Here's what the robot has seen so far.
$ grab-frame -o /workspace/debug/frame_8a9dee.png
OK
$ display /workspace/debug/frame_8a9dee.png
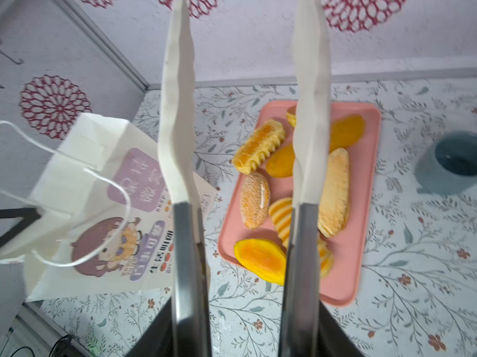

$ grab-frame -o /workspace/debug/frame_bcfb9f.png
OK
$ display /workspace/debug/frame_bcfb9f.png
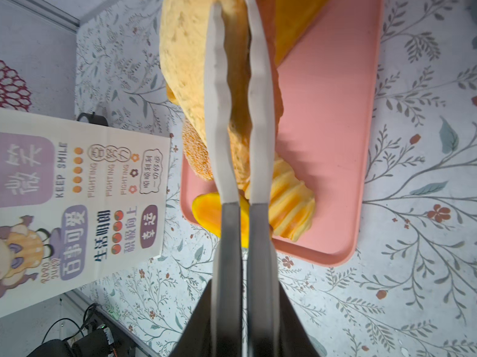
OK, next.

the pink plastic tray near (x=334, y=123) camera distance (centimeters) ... 22.9
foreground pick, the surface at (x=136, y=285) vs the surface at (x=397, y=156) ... surface at (x=397, y=156)
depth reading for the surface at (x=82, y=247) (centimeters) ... 28.4
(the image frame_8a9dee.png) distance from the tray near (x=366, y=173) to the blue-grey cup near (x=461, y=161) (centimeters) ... 13.4
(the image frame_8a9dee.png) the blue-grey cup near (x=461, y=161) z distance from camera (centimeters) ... 31.9
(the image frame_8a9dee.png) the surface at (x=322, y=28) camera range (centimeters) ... 7.3
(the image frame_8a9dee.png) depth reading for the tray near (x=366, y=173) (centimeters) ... 38.9
